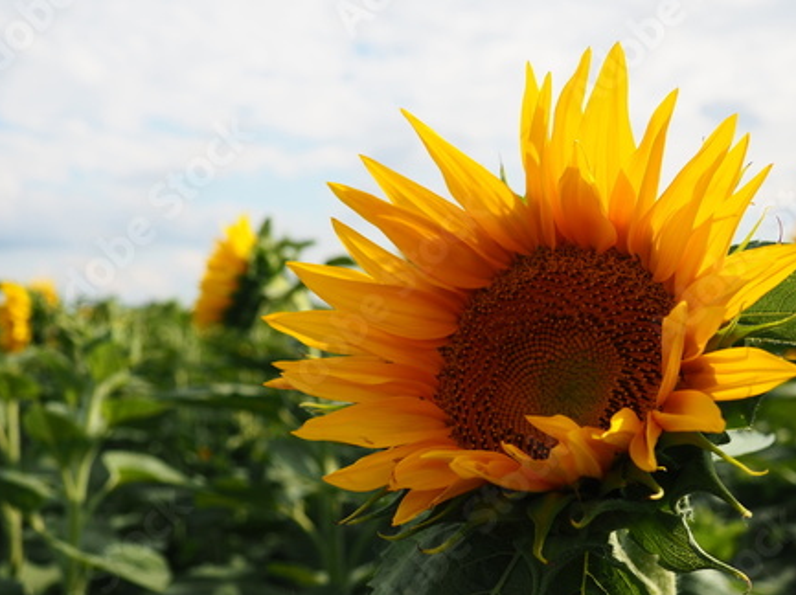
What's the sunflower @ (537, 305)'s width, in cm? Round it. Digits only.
22
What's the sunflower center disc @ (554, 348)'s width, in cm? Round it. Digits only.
10
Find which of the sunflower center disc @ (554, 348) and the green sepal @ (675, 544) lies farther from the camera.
sunflower center disc
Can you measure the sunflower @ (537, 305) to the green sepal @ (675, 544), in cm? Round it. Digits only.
13
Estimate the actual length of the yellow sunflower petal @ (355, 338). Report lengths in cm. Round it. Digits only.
8
